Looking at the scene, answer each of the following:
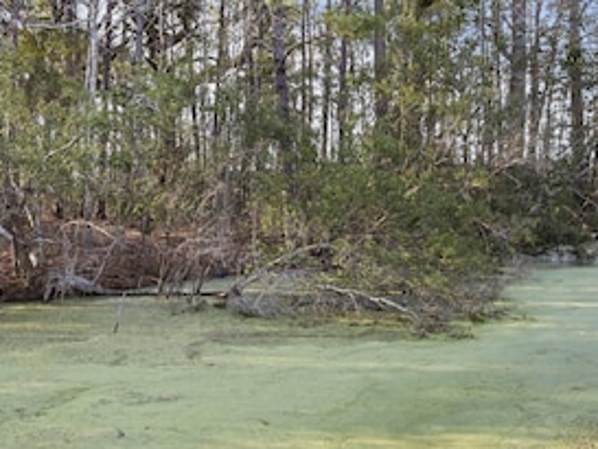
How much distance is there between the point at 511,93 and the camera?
39.3ft

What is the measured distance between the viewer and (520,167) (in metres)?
11.7

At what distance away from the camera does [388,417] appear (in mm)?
4164

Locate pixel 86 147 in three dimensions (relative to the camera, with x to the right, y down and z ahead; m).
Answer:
(-1.91, -0.69, 7.28)

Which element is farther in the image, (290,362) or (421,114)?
(421,114)

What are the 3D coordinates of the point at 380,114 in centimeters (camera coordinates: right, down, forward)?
(103, -139, 1010)

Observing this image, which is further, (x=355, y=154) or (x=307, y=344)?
(x=355, y=154)

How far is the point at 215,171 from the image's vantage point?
8.32 meters

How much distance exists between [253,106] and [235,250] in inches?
79.2

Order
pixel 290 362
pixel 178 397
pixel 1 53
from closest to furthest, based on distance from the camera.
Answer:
1. pixel 178 397
2. pixel 290 362
3. pixel 1 53

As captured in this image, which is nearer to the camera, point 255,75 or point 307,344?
point 307,344

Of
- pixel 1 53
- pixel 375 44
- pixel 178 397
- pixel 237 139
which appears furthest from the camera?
pixel 375 44

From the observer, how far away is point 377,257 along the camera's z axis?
6.94m

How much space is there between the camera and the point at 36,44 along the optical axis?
506 inches

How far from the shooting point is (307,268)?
289 inches

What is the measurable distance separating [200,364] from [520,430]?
7.22 feet

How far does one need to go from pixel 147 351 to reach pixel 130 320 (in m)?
1.21

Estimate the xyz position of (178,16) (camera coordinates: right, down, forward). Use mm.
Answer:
(-2211, -3834, 14768)

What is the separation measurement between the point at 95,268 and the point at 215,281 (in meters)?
1.28

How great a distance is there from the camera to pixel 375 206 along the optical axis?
7.15 m

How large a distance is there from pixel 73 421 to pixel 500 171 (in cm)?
808

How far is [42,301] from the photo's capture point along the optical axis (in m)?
7.88

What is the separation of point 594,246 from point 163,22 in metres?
8.15
